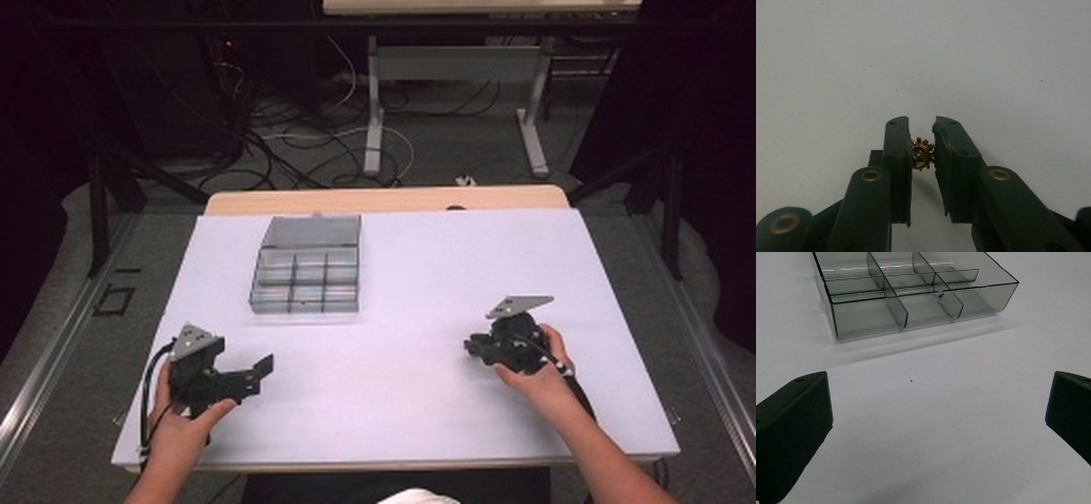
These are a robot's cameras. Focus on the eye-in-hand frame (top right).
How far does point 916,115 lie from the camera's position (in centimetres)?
14.5

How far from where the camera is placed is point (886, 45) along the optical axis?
0.168 meters

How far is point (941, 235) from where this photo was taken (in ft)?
0.385

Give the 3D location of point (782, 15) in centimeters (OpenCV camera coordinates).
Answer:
(-11.1, -8.7, 18.2)

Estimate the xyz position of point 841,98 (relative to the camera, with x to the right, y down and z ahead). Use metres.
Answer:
(-0.052, -0.017, 0.149)

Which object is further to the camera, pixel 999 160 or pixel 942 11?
pixel 942 11

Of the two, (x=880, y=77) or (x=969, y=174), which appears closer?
(x=969, y=174)

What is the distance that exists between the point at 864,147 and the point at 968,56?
3.55 inches

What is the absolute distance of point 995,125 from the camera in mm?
143

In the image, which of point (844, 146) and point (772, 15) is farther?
point (772, 15)

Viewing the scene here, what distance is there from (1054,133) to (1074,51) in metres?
0.064

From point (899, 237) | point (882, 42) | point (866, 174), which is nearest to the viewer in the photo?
point (866, 174)

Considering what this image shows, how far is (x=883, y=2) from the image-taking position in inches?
7.38

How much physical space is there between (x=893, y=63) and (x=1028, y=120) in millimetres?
90

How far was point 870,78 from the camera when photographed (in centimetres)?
15.6

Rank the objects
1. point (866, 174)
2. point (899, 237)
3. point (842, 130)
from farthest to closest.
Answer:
1. point (842, 130)
2. point (899, 237)
3. point (866, 174)

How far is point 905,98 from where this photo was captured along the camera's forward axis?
0.150 metres

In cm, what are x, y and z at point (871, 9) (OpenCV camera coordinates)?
(-4.0, -9.0, 18.4)

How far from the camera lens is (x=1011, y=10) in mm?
183

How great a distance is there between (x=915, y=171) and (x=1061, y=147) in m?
0.080

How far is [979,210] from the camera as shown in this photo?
0.236 feet

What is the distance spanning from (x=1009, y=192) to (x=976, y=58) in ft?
0.384

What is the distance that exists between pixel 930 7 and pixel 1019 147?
0.396 feet
